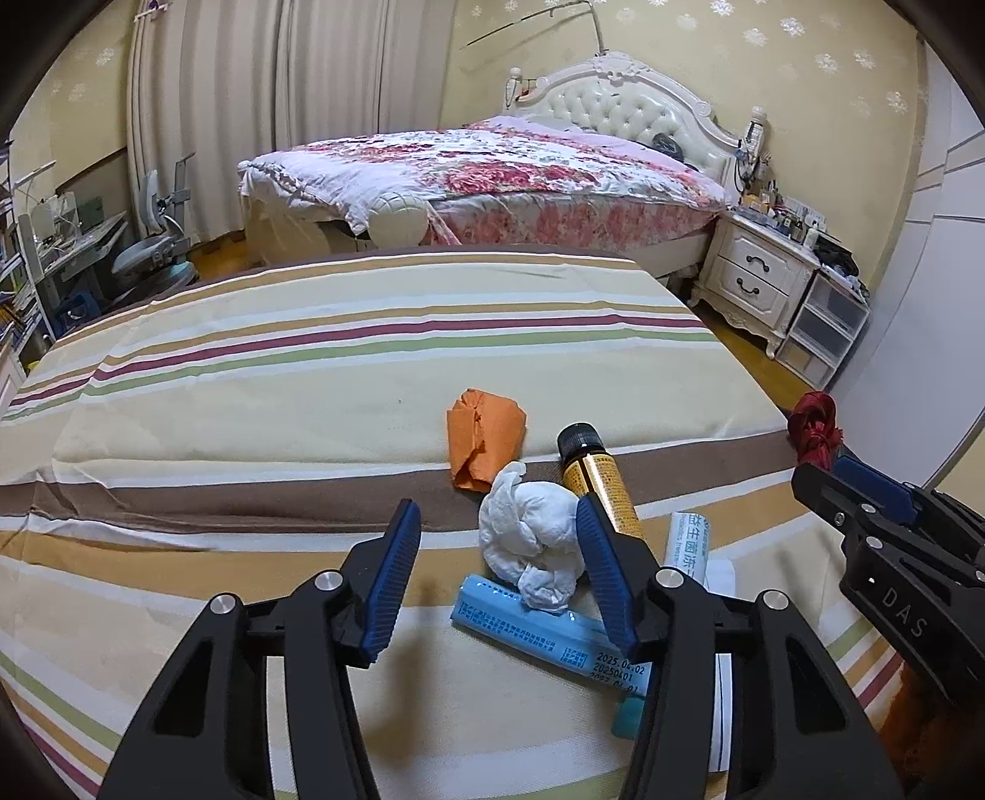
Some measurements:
An instruction says 'move ___ from the orange paper wad at pixel (484, 434) to reach the white sachet at pixel (687, 542)' in the camera's view. Which word would make it wrong, right or left?
left
To shift a digital zoom from framing the white sachet at pixel (687, 542) to framing the crumpled white tissue at pixel (530, 542), which horizontal direction must the view pan in the image, right or left?
left
